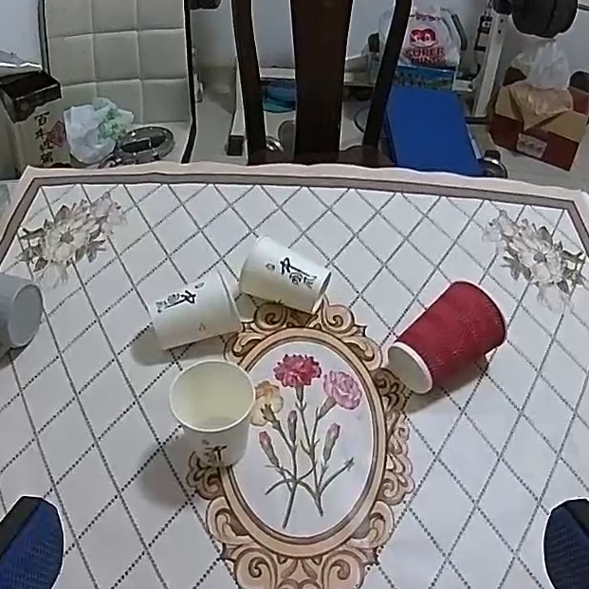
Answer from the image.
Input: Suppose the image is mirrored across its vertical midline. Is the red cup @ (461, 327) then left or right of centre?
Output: Left
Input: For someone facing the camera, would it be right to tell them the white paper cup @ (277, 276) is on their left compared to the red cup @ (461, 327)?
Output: No
